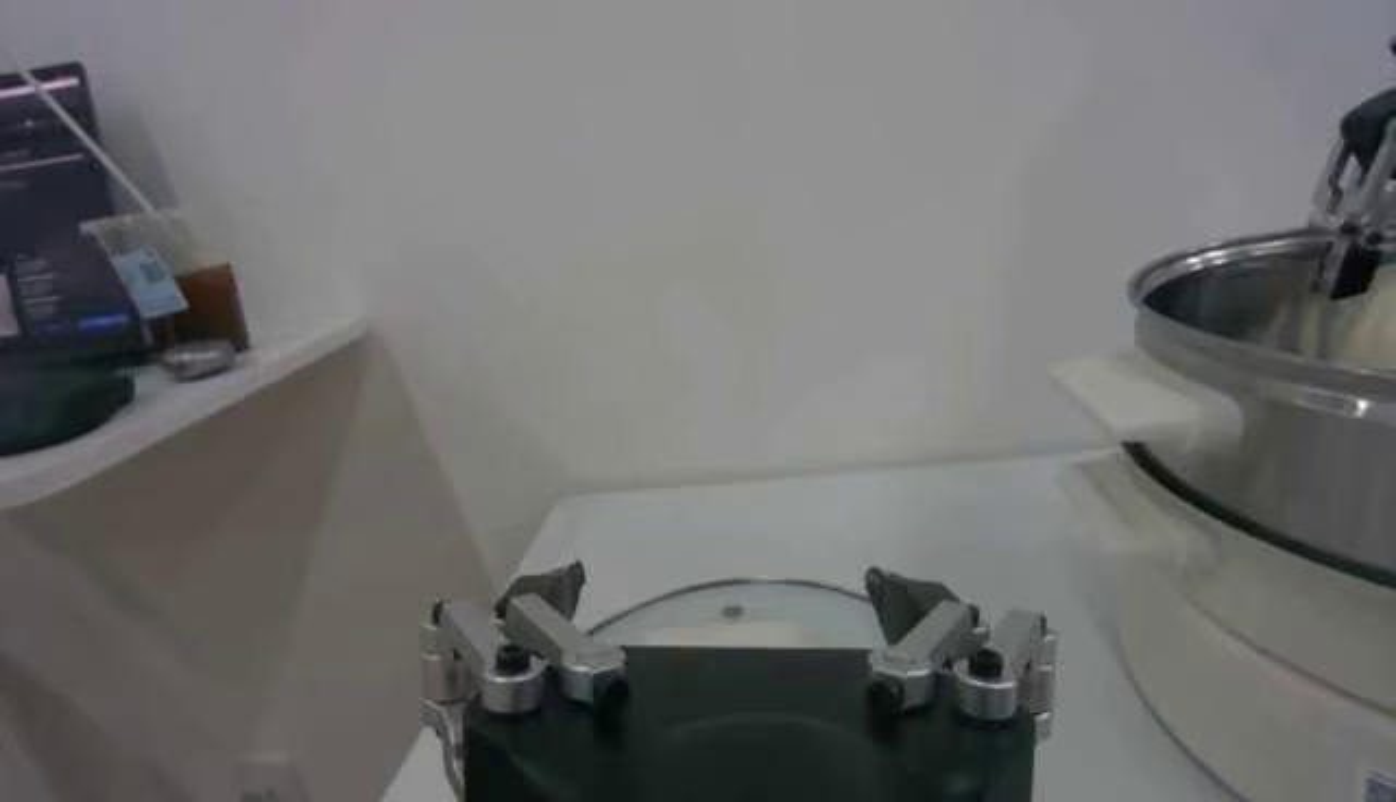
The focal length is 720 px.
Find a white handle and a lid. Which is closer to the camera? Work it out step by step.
White handle: at (1141, 399), depth: about 28.9 cm
Lid: at (825, 624), depth: about 47.7 cm
Depths: 28.9 < 47.7
Answer: white handle
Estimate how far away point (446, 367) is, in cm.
70.7
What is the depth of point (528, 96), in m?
0.614
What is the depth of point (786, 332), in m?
0.649
